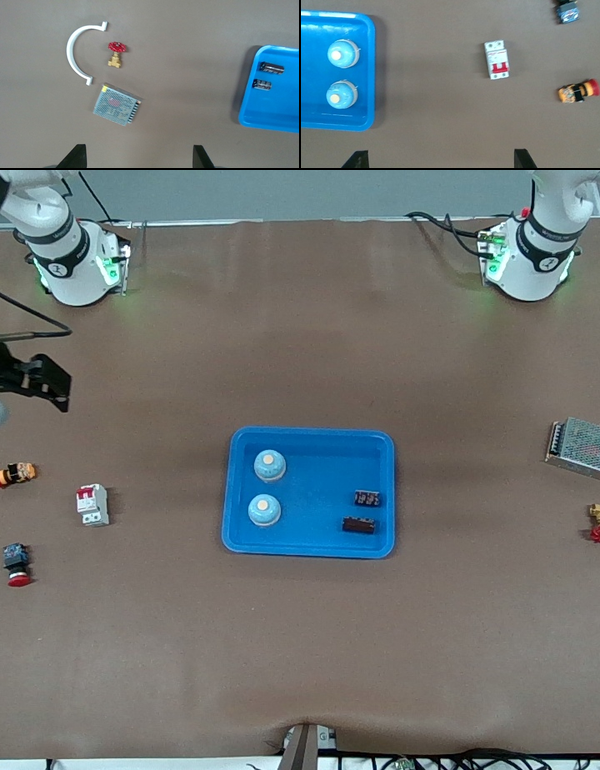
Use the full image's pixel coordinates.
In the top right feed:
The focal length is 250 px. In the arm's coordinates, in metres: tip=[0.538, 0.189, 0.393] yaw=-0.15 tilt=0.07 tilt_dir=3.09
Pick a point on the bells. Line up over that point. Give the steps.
Bells: pixel (342, 54)
Going straight down, the gripper lands at: (463, 69)
Offset right in the picture ~ -0.256 m
Offset up in the picture ~ 0.040 m
Picture right, in the arm's axes = (cos(yaw), sin(yaw)) = (cos(-0.15), sin(-0.15)) = (0.989, -0.149)
Picture up, in the arm's axes = (-sin(yaw), cos(yaw)) = (0.149, 0.989)
Move = offset right * picture right + offset up * picture up = -0.256 * (0.989, -0.149) + 0.040 * (0.149, 0.989) = (-0.247, 0.078) m
New position = tip + move = (0.538, 0.189) + (-0.247, 0.078) = (0.291, 0.267) m
Distance to move = sqrt((-0.247)**2 + 0.078**2) = 0.259 m
Lined up before the move (within 0.02 m)? 0.259 >= 0.02, so no
